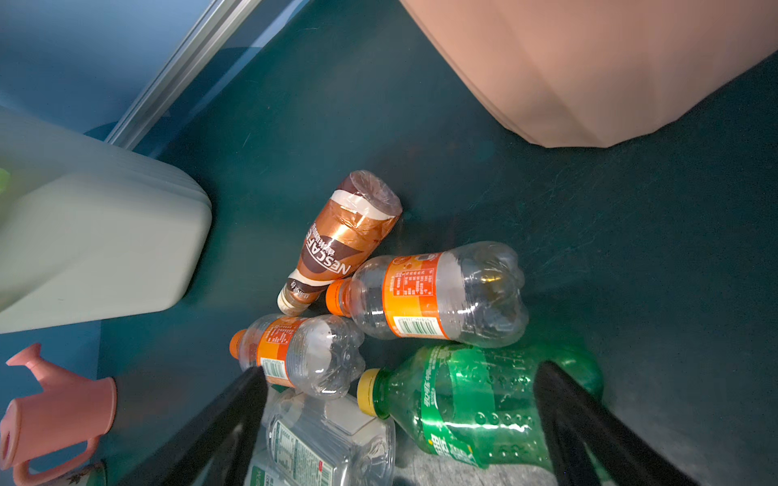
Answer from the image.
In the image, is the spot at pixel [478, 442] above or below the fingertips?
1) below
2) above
1
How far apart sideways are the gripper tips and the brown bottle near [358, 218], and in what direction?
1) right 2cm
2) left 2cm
2
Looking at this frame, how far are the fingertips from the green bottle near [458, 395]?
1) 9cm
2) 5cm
1
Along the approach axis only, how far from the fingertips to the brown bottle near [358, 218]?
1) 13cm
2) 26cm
1
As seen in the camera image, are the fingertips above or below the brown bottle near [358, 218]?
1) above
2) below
2
